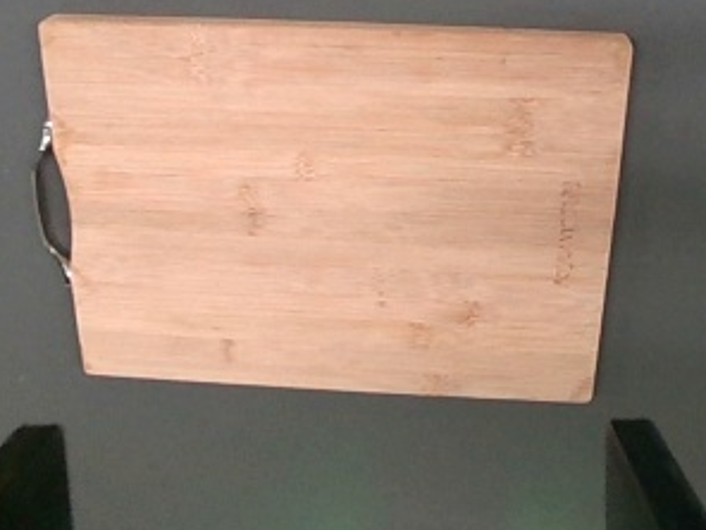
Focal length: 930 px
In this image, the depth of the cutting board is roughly 547 millimetres.
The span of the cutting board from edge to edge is 325 millimetres.
